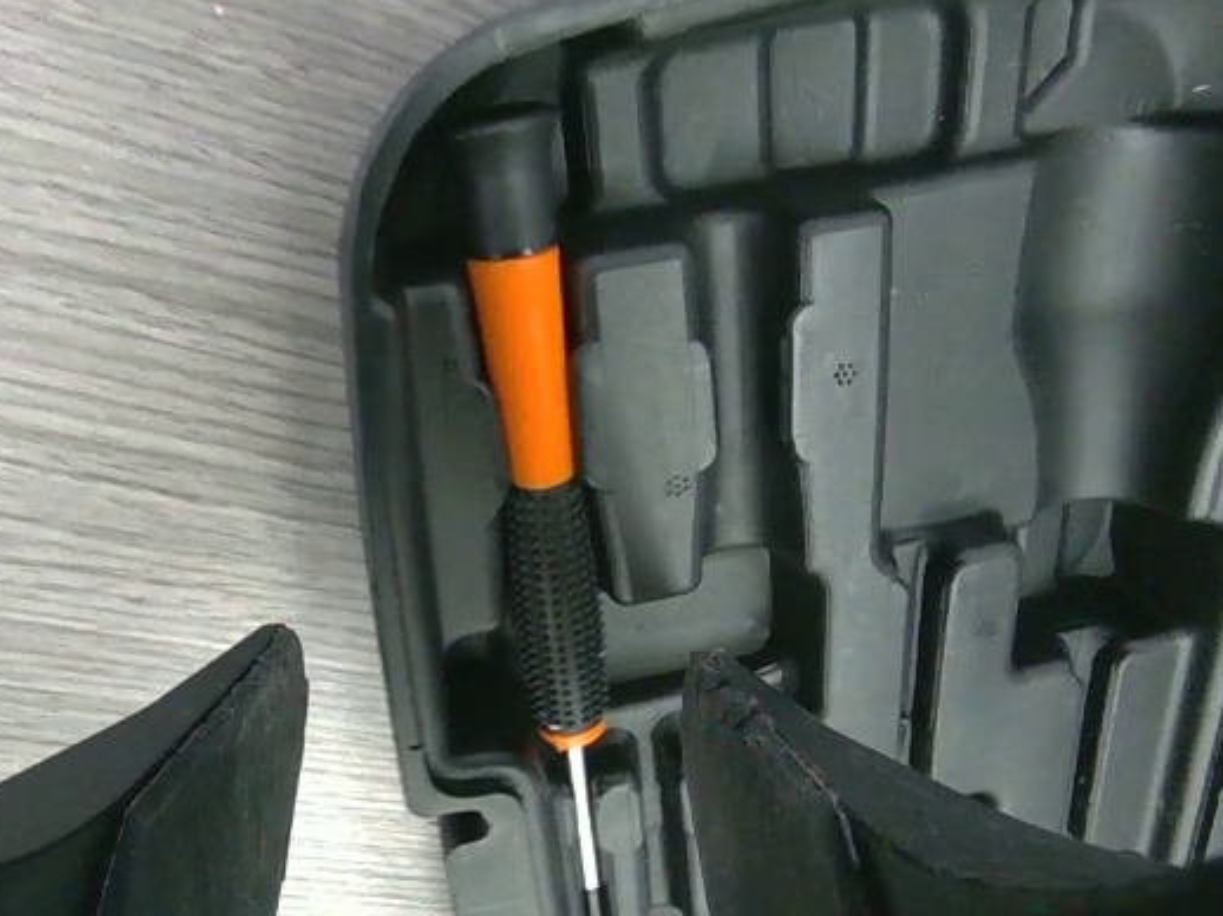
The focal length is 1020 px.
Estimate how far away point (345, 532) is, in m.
0.167
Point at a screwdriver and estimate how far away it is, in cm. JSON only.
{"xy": [508, 142], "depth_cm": 11.9}
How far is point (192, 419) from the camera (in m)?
0.155
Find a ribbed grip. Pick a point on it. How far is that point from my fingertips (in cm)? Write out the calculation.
Where the fingertips would meet: pixel (490, 666), depth ≈ 14.9 cm
Ribbed grip: pixel (551, 555), depth ≈ 14.4 cm
Forward = object depth - fingertip depth = 14.4 - 14.9 = -0.5 cm
Right of the fingertips ≈ 0.9 cm
Down from the fingertips ≈ -1.6 cm
Total distance = √(forward² + right² + down²) = √((-0.5)² + 0.9² + (-1.6)²) = 1.9 cm
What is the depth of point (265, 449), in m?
0.159
